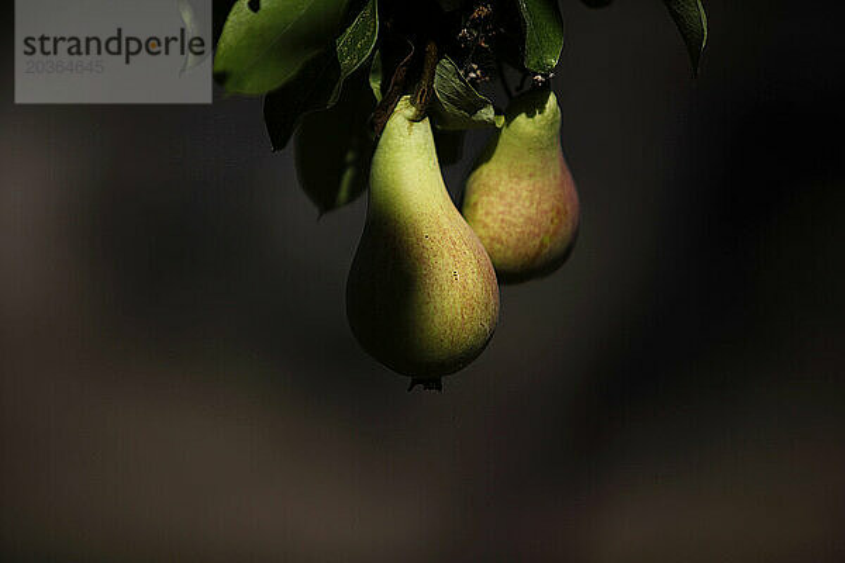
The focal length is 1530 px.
the pear stem at (426, 82) len = 1.1 inches.
the leaf at (337, 149) est. width = 1.2 inches.
range to the leaf at (337, 149) = 24.0 inches.
depth to the pear at (417, 262) = 21.7 inches.
the pear at (417, 262) actual length = 4.0 inches.
the pear at (417, 262) grip opening = 2.0 inches.
the pear stem at (426, 82) camera range = 21.4 inches.
